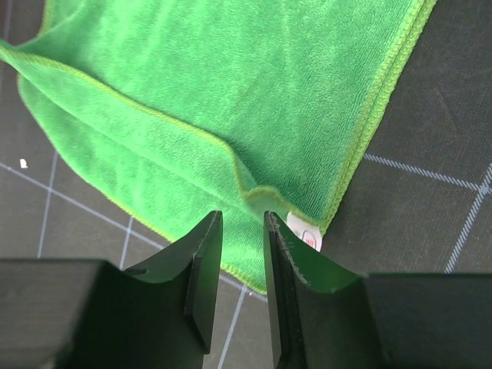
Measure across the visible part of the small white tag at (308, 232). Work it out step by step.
Physical size ≈ 2.5 cm
Edges: (287, 217), (321, 242)
Size in pixels = √((321 - 287)² + (242 - 217)²) = 42 px
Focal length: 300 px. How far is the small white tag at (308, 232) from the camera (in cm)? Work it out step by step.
Distance from the camera = focal length · physical size / size in pixels = 300 · 2.5 / 42 = 17.9 cm
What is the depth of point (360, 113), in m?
0.168
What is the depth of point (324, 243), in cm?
18.3
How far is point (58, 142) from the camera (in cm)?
25.7
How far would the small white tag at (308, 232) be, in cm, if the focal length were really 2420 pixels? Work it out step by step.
Distance from the camera = focal length · physical size / size in pixels = 2420 · 2.5 / 42 = 144.0 cm
